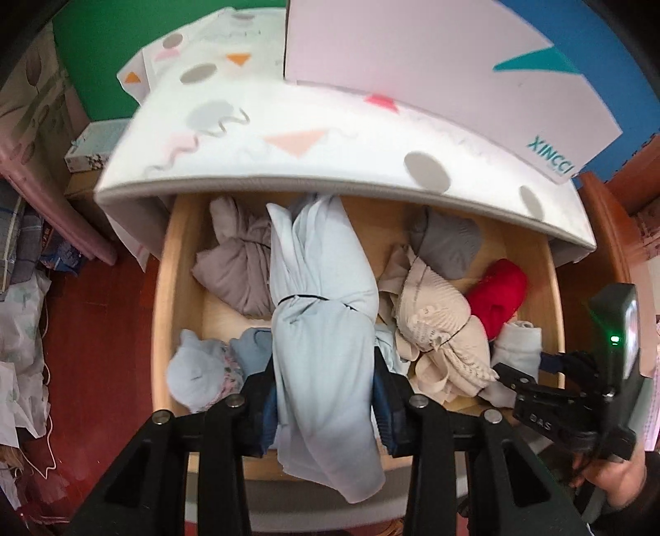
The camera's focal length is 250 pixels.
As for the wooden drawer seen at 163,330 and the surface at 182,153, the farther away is the wooden drawer seen at 163,330.
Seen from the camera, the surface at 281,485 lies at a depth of 12.8 cm.
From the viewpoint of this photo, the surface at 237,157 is 11.5 cm away.
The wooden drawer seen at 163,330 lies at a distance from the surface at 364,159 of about 16.9 cm.
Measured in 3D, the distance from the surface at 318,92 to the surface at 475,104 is 12.0 cm.
